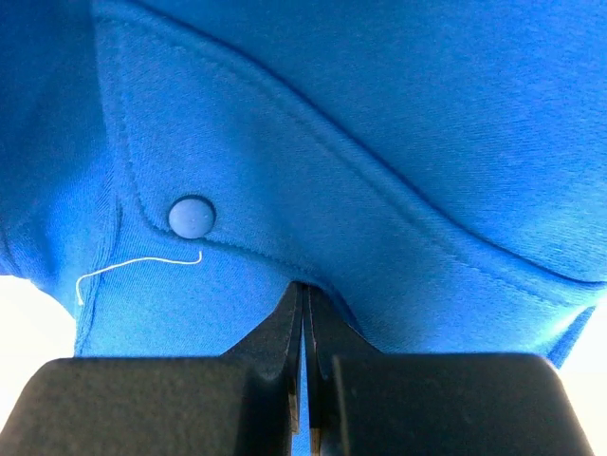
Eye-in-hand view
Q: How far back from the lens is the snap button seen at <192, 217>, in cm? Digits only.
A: 13
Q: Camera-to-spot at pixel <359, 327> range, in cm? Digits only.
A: 13
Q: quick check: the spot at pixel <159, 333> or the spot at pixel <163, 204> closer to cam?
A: spot at pixel <163, 204>
